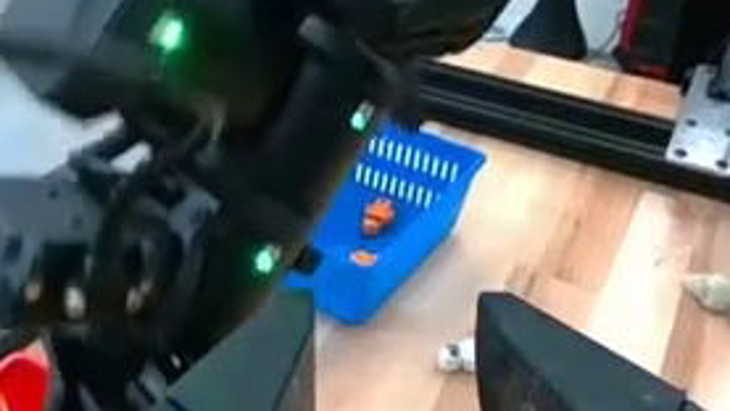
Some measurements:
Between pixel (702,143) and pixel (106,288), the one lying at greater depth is pixel (702,143).
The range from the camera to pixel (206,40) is 24.2 centimetres.
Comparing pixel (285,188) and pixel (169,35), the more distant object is pixel (285,188).
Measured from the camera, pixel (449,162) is 57.4 centimetres away.
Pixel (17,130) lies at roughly 228.2 centimetres from the camera.
